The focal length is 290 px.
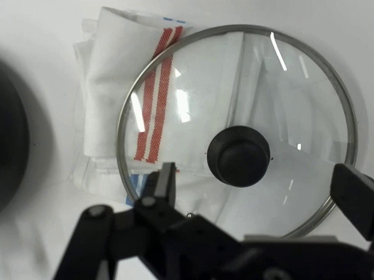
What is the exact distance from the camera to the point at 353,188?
0.14 metres

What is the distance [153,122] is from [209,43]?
9.6cm

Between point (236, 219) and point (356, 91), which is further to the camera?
point (236, 219)

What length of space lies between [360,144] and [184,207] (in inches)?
8.10

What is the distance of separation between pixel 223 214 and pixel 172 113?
13.3 centimetres

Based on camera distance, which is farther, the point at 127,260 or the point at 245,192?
the point at 127,260

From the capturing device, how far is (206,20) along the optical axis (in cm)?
31.4

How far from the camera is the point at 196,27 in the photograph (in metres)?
0.31

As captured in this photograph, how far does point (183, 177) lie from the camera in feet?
1.02

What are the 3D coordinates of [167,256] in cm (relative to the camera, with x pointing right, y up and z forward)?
(-0.7, -4.1, 10.1)

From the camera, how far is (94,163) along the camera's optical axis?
0.32 m

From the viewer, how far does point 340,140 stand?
0.30 m

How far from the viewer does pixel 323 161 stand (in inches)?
12.04

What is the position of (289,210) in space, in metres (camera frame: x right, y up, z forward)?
(0.116, -0.080, 0.319)

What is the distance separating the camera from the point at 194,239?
0.09 metres

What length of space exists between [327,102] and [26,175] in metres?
0.37

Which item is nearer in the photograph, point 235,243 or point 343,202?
point 235,243
